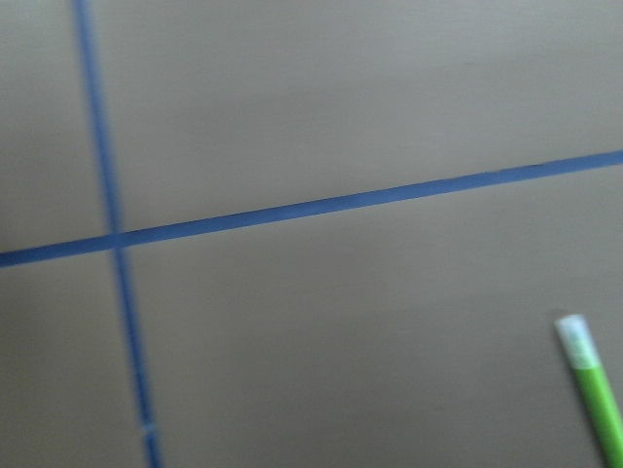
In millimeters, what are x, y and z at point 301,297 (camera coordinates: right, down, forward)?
(-8, 44, 323)

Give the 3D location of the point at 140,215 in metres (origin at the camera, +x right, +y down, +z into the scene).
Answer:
(-0.119, -0.014, 0.315)

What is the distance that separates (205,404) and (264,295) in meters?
0.089

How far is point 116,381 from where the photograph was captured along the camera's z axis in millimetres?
321

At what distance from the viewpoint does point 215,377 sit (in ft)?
1.062

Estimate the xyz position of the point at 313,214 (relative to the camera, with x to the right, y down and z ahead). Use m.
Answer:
(0.001, -0.016, 0.320)

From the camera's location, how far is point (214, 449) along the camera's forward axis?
0.326m

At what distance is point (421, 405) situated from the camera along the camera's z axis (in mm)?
330

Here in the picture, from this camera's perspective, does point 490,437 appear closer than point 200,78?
No

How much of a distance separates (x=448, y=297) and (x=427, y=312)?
0.018 m

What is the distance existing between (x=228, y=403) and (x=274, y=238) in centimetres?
12.3

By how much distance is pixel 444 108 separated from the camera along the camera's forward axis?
31.9 cm

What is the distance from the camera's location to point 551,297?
329 mm

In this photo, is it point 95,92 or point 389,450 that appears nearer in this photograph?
point 95,92

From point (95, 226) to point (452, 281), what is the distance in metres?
0.254

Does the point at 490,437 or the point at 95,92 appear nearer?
the point at 95,92

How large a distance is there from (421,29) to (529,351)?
24.3 centimetres

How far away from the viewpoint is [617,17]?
0.320 m

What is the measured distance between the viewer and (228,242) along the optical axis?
12.55 inches

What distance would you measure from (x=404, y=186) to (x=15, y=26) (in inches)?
11.35

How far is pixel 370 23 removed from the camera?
0.314m
